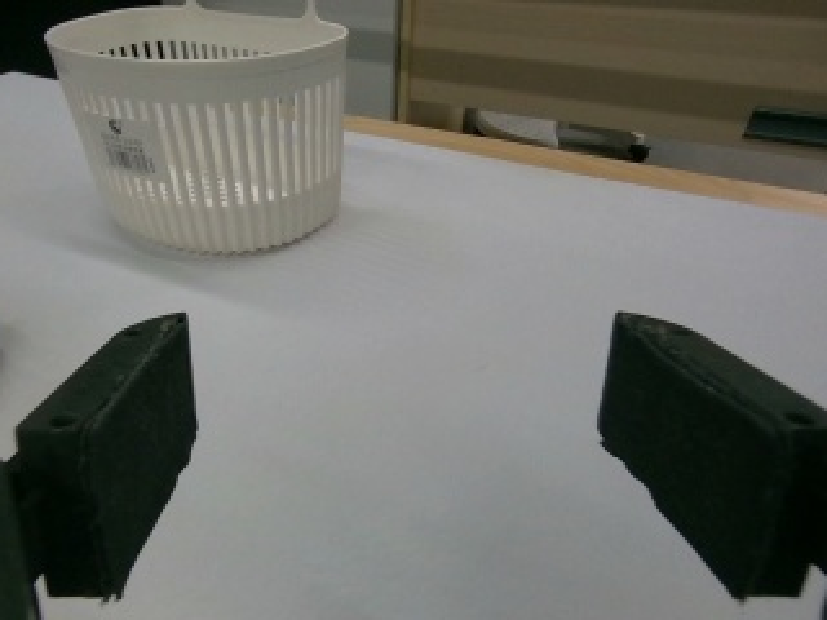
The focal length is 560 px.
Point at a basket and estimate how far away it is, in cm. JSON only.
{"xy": [205, 89], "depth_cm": 24.3}
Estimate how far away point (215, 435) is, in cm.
20.1
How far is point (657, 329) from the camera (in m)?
0.091
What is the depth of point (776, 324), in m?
0.249
